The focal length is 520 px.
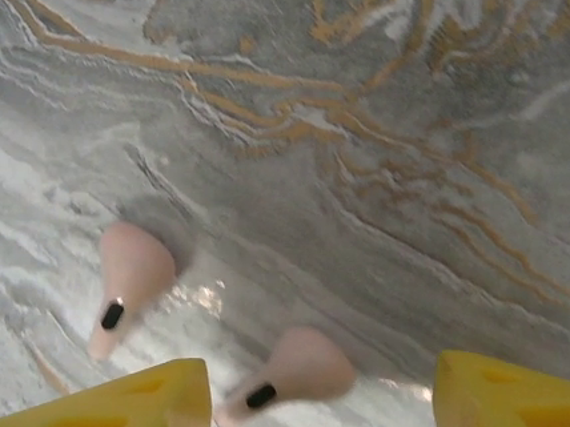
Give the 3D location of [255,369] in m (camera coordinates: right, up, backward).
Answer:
(-0.006, -0.033, -0.112)

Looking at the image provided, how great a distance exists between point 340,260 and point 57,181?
0.205ft

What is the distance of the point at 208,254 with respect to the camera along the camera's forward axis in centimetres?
10.9

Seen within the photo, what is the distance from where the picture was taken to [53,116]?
0.362 feet

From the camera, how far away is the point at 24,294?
123 mm

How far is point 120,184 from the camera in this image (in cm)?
11.0

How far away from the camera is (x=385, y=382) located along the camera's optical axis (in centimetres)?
10.5

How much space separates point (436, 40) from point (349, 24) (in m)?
0.016

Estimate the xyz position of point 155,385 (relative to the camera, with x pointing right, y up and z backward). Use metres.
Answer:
(-0.020, -0.026, -0.082)

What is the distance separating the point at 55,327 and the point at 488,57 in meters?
0.108

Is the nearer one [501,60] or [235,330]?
[501,60]

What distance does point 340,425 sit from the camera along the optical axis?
0.360ft

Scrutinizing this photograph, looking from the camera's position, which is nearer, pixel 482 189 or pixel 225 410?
pixel 482 189

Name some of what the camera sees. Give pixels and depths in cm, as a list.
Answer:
- marbled table (489, 63): 8.7 cm

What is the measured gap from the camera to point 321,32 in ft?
0.304

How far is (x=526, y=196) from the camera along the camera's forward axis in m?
0.090

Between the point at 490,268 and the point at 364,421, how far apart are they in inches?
1.63
